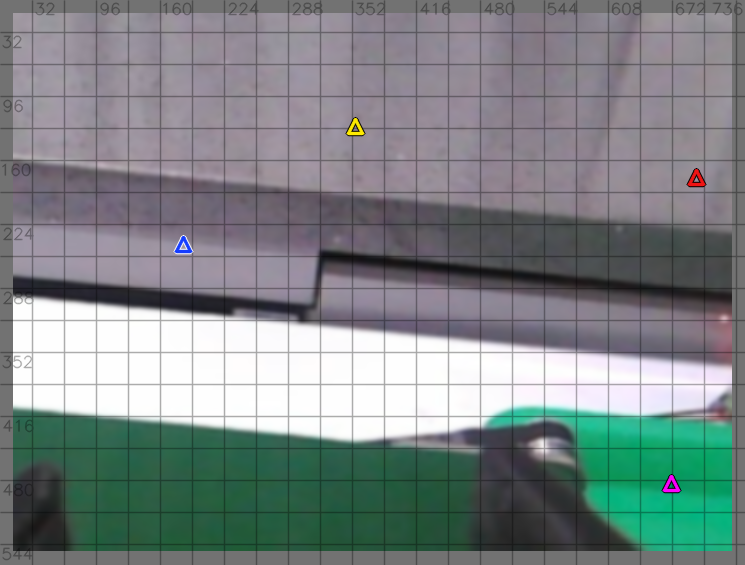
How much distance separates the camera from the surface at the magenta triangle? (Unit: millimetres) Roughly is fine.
Its depth is about 527 millimeters.
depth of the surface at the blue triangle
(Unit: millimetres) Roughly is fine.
Maybe 585 millimeters.
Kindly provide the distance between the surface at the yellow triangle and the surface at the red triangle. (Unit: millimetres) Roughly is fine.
I get 198 millimeters.
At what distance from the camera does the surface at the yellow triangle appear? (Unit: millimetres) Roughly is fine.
About 622 millimeters.
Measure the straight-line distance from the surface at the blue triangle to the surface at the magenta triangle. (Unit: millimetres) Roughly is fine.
roughly 284 millimeters
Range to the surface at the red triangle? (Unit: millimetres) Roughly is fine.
620 millimeters, roughly.
